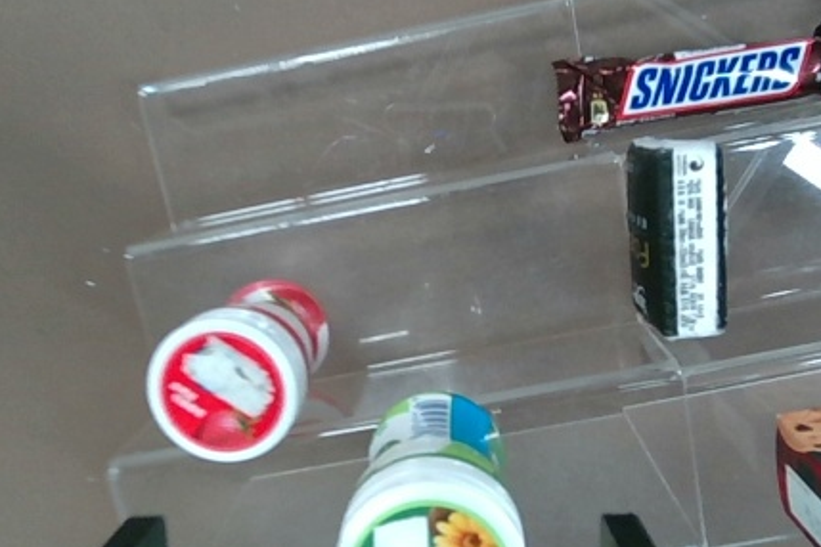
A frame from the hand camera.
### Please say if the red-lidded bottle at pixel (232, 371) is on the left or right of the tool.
Left.

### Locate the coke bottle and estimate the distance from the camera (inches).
I can't spot any coke bottle.

